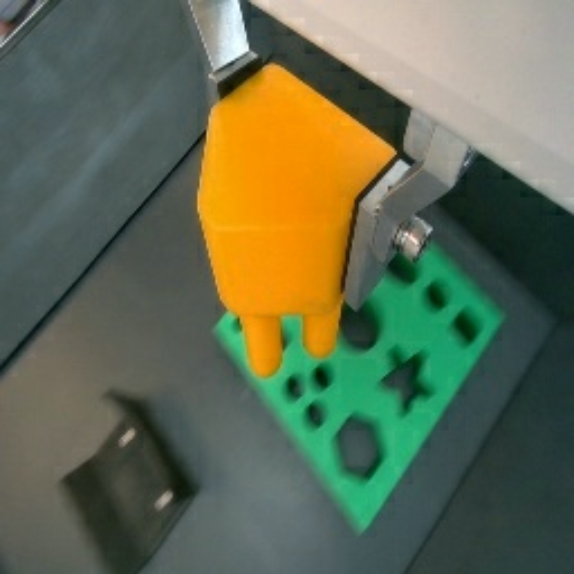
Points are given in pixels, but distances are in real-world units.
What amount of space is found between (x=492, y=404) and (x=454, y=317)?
3.84 inches

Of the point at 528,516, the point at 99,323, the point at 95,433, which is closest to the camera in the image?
the point at 528,516

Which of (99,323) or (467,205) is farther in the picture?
(99,323)

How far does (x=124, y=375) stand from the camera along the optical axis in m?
0.465

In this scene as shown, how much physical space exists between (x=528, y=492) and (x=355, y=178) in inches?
14.17

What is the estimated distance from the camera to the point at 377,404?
1.230 ft

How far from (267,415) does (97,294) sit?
0.278 m

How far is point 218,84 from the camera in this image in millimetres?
138

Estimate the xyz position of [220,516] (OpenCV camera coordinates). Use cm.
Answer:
(-7.1, 20.4, 41.1)

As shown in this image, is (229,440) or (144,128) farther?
(144,128)

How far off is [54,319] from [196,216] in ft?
0.752

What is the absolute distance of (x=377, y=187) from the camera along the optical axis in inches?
4.45

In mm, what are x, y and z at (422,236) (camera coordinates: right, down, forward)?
(43, -11, 105)

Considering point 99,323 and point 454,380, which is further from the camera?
point 99,323

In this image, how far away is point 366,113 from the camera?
48.6cm

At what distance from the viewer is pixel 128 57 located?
48.3cm

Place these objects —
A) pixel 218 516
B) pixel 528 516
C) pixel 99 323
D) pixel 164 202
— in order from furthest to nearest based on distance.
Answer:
pixel 164 202 > pixel 99 323 > pixel 218 516 > pixel 528 516

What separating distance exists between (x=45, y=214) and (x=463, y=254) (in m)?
0.559

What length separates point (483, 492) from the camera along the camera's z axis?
36.8 cm

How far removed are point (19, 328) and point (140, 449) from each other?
0.223 metres

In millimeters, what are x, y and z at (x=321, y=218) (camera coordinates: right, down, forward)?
(13, -16, 113)

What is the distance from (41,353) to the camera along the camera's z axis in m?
0.486

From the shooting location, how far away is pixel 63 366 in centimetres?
47.7
